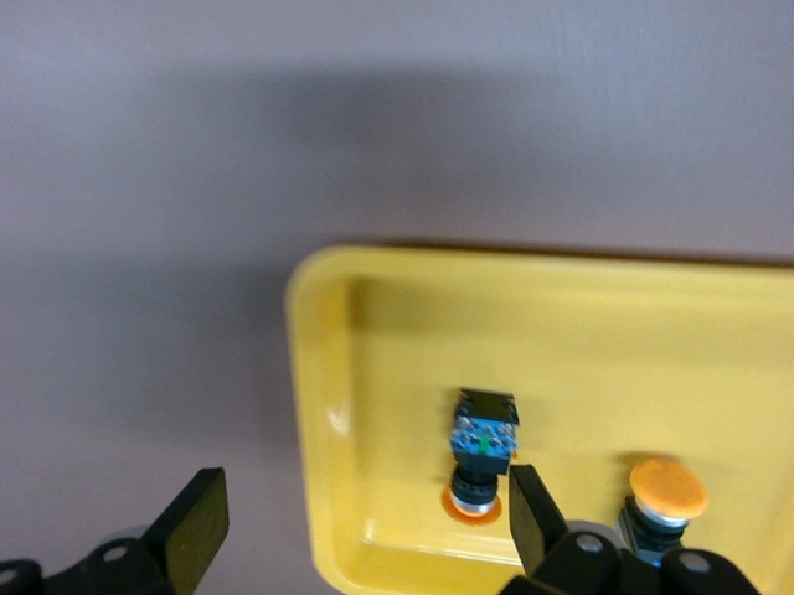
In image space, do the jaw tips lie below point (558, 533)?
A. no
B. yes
A. no
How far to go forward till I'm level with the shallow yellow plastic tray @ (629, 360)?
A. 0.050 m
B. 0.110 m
B. 0.110 m
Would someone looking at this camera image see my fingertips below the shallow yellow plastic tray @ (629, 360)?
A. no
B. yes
B. yes
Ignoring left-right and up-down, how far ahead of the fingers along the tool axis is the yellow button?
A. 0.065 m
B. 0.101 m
B. 0.101 m
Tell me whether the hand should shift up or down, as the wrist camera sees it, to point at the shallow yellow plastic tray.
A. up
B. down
A. up
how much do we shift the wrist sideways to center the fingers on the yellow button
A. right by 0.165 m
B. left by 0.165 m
A. right by 0.165 m
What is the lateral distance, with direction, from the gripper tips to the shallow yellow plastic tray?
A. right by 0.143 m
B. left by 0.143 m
A. right by 0.143 m
